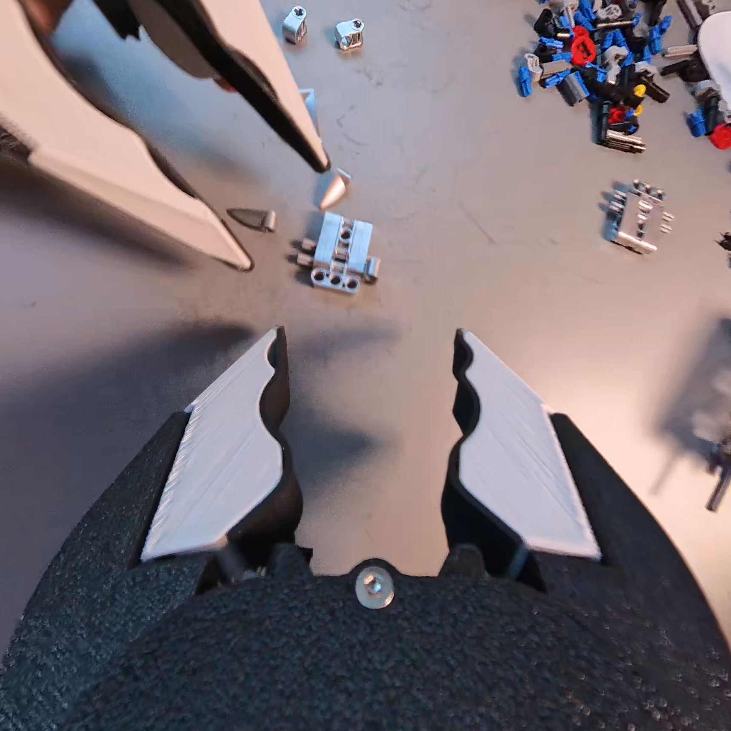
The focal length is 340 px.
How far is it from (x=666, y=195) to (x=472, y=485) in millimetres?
234

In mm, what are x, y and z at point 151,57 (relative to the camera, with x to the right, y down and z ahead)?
(-106, -154, 175)

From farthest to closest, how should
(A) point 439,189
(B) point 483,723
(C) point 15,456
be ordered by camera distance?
(A) point 439,189
(C) point 15,456
(B) point 483,723

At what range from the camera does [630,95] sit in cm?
20.1

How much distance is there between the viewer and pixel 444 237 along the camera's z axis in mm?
184

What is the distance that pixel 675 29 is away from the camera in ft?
0.741

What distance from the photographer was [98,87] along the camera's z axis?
0.169 m

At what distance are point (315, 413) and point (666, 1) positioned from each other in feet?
1.133

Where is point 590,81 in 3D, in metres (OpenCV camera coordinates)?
(0.134, -0.169, 0.201)

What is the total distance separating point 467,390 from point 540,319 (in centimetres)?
11.2

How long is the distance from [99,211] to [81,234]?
0.54 inches

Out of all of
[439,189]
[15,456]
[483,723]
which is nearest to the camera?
[483,723]

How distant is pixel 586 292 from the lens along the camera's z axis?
191 mm

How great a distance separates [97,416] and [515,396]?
0.547 feet

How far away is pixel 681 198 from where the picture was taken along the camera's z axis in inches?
8.19

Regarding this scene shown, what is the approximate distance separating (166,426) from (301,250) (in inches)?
4.45

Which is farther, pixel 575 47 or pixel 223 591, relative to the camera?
pixel 575 47

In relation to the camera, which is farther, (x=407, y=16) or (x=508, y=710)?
(x=407, y=16)

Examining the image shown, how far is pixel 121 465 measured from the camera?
0.489ft

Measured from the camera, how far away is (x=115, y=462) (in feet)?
0.488

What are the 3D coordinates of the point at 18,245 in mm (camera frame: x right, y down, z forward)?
(-151, -53, 155)

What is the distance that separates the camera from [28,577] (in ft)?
0.456

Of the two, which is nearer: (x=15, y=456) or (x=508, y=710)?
(x=508, y=710)
